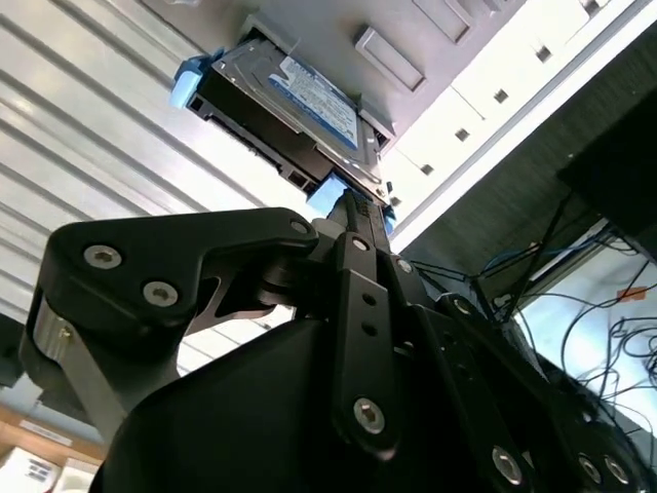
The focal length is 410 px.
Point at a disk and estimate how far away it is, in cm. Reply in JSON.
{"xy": [297, 97], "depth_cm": 21.0}
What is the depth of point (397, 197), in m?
0.36
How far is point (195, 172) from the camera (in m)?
0.35
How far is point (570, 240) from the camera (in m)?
1.25
